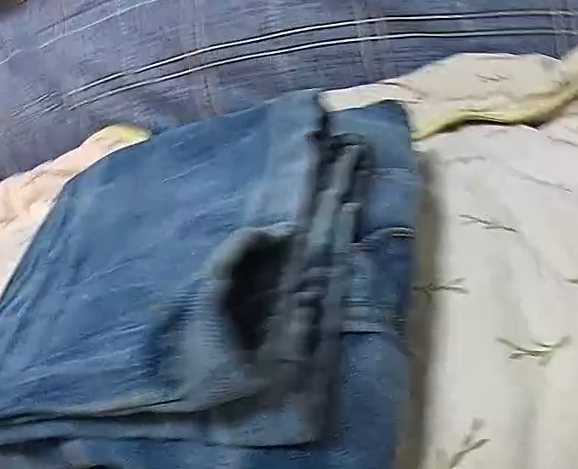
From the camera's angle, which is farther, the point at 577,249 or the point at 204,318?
the point at 577,249

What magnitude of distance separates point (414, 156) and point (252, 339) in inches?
5.54

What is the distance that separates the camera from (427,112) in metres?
0.366

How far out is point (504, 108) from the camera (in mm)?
338

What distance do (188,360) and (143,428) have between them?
23 mm

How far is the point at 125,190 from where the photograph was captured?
0.242m

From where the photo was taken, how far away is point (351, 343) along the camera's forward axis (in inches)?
5.96

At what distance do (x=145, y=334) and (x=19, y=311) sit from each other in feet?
0.327

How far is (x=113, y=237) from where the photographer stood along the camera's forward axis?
0.212 m

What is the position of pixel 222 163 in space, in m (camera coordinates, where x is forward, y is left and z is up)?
(0.220, 0.028, 0.030)

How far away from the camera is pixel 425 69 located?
15.80 inches

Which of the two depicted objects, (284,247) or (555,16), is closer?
(284,247)

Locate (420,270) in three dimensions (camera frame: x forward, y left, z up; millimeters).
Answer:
(213, -54, -14)

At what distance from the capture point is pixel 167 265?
17.3 centimetres

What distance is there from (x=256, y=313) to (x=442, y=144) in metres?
0.218

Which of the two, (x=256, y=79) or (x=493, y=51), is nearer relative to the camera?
(x=493, y=51)

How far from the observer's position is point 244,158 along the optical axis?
0.215 metres

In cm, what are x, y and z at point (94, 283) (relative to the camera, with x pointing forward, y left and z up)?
(18.8, 7.3, -1.5)

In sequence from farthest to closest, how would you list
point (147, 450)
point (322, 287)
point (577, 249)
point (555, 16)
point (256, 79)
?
point (256, 79)
point (555, 16)
point (577, 249)
point (322, 287)
point (147, 450)

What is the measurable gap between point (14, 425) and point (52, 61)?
493 mm

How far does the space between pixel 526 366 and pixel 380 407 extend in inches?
2.24

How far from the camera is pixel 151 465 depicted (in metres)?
0.132

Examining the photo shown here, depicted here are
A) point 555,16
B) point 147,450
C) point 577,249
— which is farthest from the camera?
point 555,16
